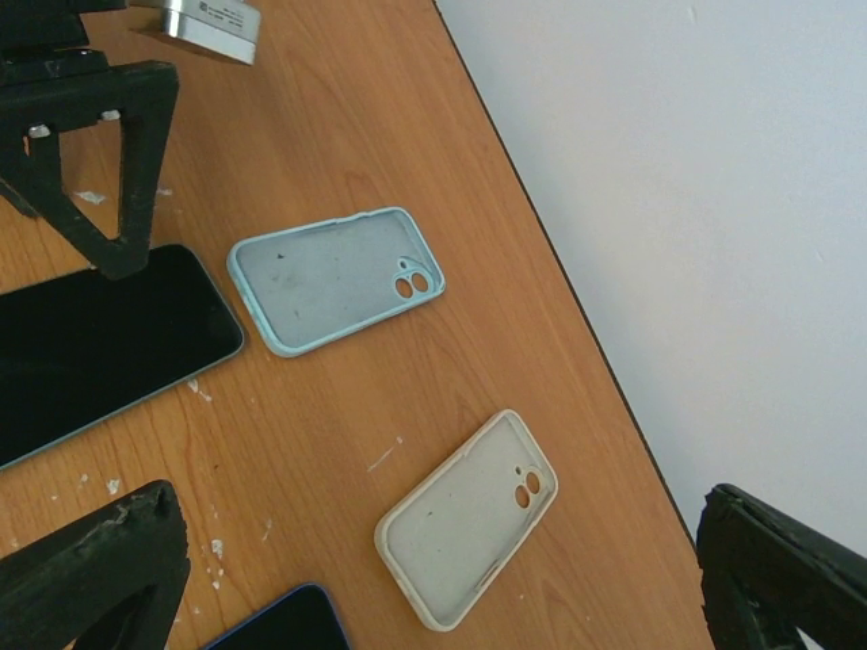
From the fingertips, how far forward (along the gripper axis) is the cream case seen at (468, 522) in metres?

0.177 m ahead.

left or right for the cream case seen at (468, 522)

For the cream case seen at (468, 522), it's right.

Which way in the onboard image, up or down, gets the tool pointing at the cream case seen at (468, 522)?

Down in the wrist-cam view.

